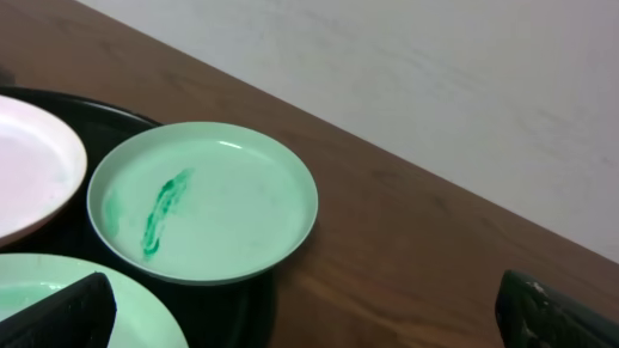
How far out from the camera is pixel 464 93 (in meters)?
0.54

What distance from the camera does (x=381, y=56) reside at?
550mm

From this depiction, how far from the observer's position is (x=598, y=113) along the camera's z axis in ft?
1.68

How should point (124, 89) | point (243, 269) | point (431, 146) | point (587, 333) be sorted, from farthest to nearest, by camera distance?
point (431, 146) > point (124, 89) > point (243, 269) > point (587, 333)

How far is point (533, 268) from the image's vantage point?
19.45 inches

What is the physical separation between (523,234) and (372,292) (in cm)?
32.5

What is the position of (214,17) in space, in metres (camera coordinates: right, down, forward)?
(-0.147, -0.242, 0.587)

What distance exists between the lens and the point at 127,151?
0.33m

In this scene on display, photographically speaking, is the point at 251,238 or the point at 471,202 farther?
the point at 471,202

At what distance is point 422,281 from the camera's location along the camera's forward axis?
393 mm

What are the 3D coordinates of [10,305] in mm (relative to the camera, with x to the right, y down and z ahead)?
(-171, 75, 216)

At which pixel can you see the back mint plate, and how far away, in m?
[203,219], 0.320 m

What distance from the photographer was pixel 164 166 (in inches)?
13.74

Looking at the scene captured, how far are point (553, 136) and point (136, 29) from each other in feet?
2.17

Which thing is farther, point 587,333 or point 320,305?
point 320,305

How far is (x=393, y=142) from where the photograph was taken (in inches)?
23.79

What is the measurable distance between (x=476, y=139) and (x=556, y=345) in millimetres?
535

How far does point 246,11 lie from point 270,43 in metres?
0.06
